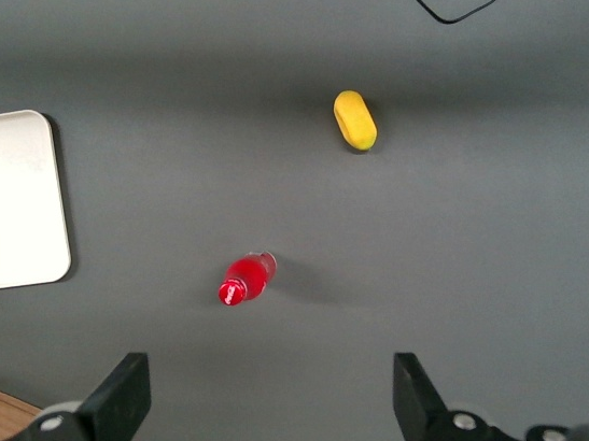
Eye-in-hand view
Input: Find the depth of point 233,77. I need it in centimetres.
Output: 63.7 cm
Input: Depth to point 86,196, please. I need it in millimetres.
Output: 664 mm
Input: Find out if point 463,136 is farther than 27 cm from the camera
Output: Yep
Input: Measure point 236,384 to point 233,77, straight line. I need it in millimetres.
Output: 470 mm
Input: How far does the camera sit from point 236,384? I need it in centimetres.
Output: 66.7 cm
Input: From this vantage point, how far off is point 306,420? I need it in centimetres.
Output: 66.3 cm
